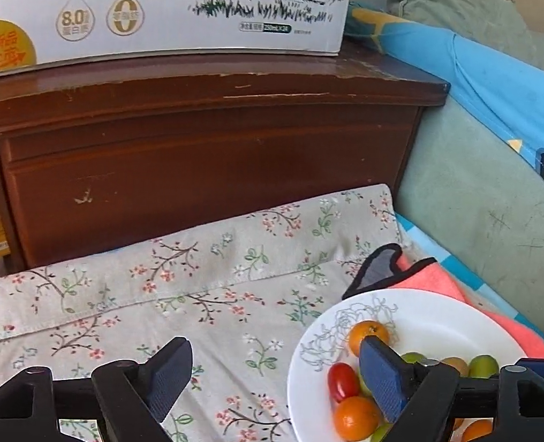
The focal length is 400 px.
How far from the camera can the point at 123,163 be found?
29.9cm

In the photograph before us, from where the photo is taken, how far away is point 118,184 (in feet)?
1.00

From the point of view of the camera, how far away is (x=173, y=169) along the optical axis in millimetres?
325

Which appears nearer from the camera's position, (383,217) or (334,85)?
(334,85)

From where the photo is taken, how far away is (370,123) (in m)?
0.41

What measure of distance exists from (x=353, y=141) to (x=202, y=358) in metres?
0.27

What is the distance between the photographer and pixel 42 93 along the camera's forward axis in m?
0.22

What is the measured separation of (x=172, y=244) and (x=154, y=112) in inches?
4.44

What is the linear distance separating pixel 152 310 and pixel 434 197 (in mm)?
359

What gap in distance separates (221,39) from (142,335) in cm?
25.8

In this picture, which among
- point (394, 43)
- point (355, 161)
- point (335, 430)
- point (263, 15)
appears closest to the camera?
point (335, 430)

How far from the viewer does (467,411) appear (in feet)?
0.27

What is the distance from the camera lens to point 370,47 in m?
0.52

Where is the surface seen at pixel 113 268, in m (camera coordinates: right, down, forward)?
(-0.127, 0.037, 0.302)

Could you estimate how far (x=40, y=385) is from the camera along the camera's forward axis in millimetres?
79

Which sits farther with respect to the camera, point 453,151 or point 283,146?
point 453,151

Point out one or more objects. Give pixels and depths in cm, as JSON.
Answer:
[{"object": "floral cloth", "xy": [149, 286], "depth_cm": 31.7}]

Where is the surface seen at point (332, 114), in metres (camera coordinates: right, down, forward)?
(0.058, -0.104, 0.376)
